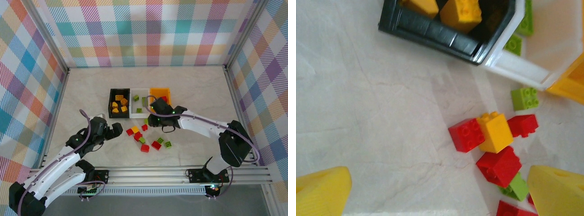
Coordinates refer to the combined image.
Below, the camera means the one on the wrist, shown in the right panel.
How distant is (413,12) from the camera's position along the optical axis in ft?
0.535

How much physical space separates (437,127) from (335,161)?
0.357 ft

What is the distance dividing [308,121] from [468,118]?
170mm

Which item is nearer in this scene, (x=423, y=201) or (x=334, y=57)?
(x=334, y=57)

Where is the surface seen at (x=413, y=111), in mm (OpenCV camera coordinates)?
(-27, 3, 201)

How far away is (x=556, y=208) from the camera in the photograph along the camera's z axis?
7.2 cm

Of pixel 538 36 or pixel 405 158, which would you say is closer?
pixel 405 158

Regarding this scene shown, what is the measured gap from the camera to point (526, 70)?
23.2 centimetres

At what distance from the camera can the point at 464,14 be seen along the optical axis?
0.194 m

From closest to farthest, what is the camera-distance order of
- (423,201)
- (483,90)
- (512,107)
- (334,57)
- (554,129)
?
(334,57), (423,201), (483,90), (512,107), (554,129)

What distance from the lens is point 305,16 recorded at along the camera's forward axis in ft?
0.541

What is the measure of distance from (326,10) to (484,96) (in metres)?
0.208

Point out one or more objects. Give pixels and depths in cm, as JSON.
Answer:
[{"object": "legos", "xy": [495, 132], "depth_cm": 20.8}, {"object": "black bin", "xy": [431, 31], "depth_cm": 17.9}, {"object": "table", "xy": [363, 112], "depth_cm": 17.8}]

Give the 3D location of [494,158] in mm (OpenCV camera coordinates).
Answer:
(69, 60, 215)

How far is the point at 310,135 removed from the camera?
0.156 meters

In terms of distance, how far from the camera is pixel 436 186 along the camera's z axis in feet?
0.663

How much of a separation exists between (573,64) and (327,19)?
0.979ft

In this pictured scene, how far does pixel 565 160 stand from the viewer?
311 millimetres
